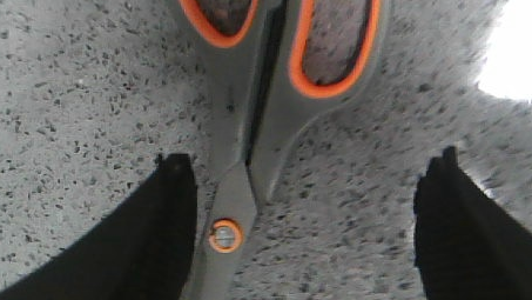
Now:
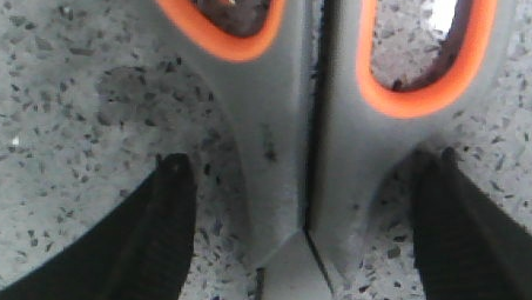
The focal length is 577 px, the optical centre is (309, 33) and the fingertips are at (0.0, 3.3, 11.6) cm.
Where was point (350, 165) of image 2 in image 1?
[278, 122]
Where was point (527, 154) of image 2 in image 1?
[396, 141]
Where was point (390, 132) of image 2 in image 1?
[303, 105]
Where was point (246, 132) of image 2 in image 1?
[218, 91]
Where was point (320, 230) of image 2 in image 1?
[255, 163]
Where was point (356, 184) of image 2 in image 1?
[280, 135]
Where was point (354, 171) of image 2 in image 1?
[280, 127]
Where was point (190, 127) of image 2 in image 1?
[188, 89]
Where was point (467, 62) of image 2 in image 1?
[356, 69]
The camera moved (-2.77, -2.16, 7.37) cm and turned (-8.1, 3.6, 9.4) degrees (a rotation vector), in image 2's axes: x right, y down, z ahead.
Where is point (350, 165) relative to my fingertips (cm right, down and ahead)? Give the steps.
Same point in image 1: (278, 122)
Lens distortion: small
Corrected for the turn = (278, 122) rotated by (8.1, -3.6, -9.4) degrees = (250, 47)
Disparity in y = 47 - 165 = -118 px
Pixels from centre = 47 - 33 = 14 px
Depth = (focal length × move down - pixels from centre × move ahead) / disparity = (577 × (-2.16) - 14 × 7.37) / (-118) = (-1246.32 - 103.18) / (-118) = -1349.5 / (-118) = 11.4 cm
Right of the camera = (x - centre x) × depth / focal length = (350 - 309) × 11.4 / 577 = 0.8 cm
Down from the camera = (y - centre y) × depth / focal length = (165 - 33) × 11.4 / 577 = 2.6 cm
Offset = (right, down, depth) - fingertips = (0.8, 2.6, 11.4) - (0.0, 3.3, 11.6) = (0.8, -0.7, -0.2) cm
Between the fingers? yes
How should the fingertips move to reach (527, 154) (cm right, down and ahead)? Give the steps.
Same point in image 1: (396, 141)
Lens distortion: small
Corrected for the turn = (396, 141) rotated by (8.1, -3.6, -9.4) degrees = (368, 46)
Disparity in x = 368 - 527 = -159 px
Pixels from centre = 368 - 309 = 59 px
Depth = (focal length × move right - pixels from centre × move ahead) / disparity = (577 × (-2.77) - 59 × 7.37) / (-159) = (-1598.29 - 434.83) / (-159) = -2033.12 / (-159) = 12.8 cm
Right of the camera = (x - centre x) × depth / focal length = (527 - 309) × 12.8 / 577 = 4.8 cm
Down from the camera = (y - centre y) × depth / focal length = (154 - 33) × 12.8 / 577 = 2.7 cm
Offset = (right, down, depth) - fingertips = (4.8, 2.7, 12.8) - (0.0, 3.3, 11.6) = (4.8, -0.6, 1.2) cm
Between the fingers? maybe
